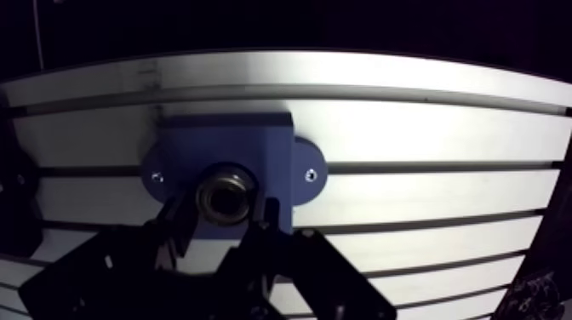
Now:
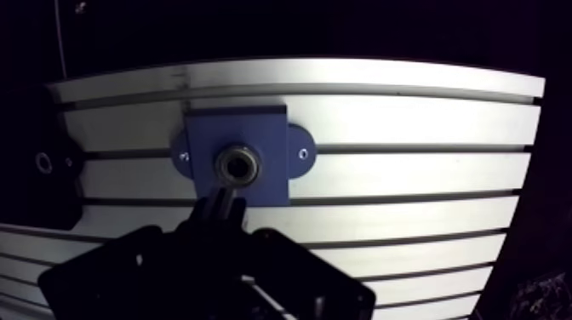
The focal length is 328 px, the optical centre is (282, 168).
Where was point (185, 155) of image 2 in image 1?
[159, 175]
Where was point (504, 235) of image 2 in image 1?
[523, 257]
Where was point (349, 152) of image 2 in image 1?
[364, 172]
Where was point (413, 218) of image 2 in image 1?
[431, 245]
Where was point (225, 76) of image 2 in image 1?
[206, 73]
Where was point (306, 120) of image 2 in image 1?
[316, 132]
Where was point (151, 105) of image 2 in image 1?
[115, 110]
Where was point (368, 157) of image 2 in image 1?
[388, 178]
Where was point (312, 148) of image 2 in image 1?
[322, 168]
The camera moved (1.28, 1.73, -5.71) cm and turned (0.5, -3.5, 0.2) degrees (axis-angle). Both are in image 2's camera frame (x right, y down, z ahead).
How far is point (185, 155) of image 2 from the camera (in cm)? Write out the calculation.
In image 1: (159, 175)
Lens distortion: too large to triangulate
Depth by eye: about 26.0 cm
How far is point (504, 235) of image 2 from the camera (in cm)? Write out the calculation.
In image 1: (523, 257)
Lens distortion: too large to triangulate
Depth by eye: about 30.6 cm
